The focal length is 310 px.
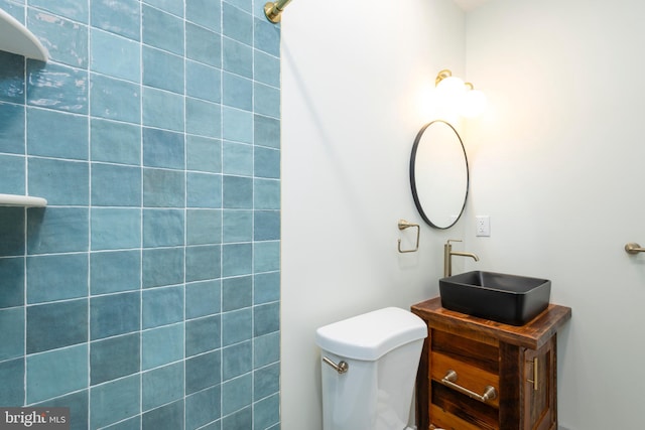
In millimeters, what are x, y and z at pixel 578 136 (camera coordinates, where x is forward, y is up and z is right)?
(1501, 384, 1253)

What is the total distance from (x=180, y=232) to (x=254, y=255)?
0.24 m

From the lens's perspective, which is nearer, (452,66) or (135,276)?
(135,276)

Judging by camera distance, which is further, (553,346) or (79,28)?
(553,346)

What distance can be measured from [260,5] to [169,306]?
37.5 inches

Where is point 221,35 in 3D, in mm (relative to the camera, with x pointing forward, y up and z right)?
(901, 526, -297)

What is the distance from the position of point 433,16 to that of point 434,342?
1.71 meters

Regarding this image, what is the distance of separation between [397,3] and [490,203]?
119 centimetres

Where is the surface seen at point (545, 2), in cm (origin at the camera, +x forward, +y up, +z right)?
(161, 112, 117)

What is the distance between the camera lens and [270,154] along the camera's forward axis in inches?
40.0

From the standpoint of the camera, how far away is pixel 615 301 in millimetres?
1397

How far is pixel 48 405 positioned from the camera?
0.66 meters

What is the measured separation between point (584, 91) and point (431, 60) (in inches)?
29.0

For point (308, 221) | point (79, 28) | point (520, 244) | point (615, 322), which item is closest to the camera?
point (79, 28)

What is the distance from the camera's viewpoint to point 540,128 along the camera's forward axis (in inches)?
63.7

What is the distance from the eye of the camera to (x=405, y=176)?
1528mm

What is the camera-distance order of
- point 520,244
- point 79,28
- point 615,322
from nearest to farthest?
point 79,28 < point 615,322 < point 520,244

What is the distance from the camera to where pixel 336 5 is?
122cm

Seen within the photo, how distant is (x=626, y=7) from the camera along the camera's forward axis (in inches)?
54.6

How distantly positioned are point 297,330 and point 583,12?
1.99 m

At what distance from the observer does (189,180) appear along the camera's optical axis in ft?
2.77

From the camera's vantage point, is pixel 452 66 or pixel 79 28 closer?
pixel 79 28

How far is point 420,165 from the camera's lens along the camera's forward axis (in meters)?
1.58
